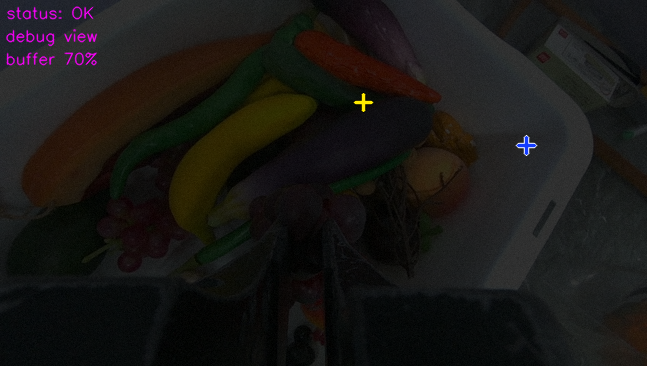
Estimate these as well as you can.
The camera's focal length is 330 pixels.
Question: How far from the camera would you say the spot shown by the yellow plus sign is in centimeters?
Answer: Close to 29.8cm.

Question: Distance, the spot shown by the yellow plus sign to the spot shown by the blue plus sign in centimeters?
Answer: Looks like 15.4cm.

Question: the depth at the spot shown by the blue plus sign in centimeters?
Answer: About 29.7cm.

